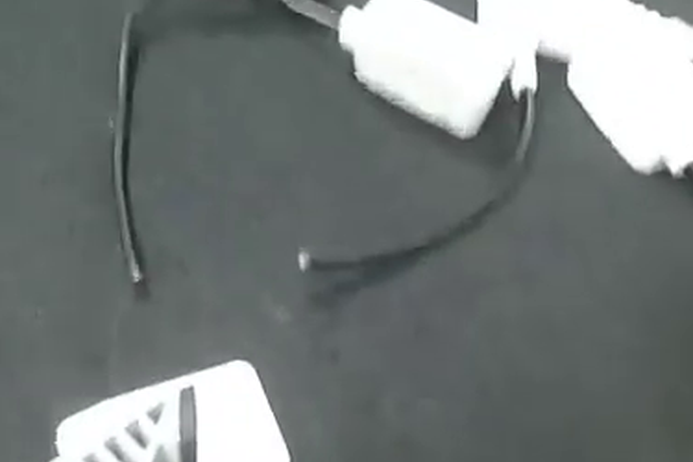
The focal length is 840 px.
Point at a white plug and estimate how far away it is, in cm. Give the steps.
Pixel: (427, 58)
Endpoints: (343, 16), (496, 95)
Apparent size = √((496 - 343)² + (95 - 16)²) = 172 px
Actual size ≈ 5.8 cm
Depth = focal length × actual size / apparent size = 840 × 5.8 / 172 = 28.3 cm
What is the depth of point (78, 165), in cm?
25.8
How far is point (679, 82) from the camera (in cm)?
29.5
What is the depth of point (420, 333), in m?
0.24
